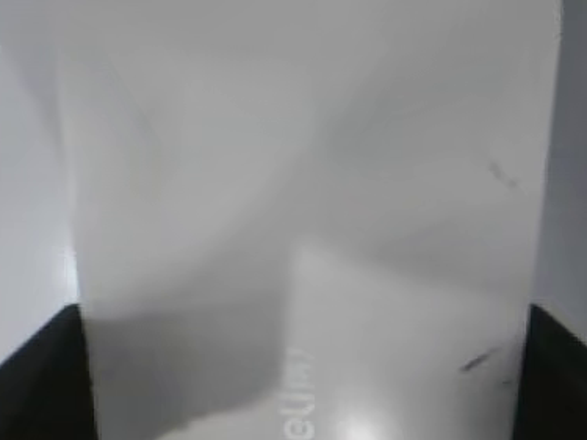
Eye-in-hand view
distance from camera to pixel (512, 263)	103 millimeters
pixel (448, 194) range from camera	100 millimeters
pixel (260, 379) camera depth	113 millimeters
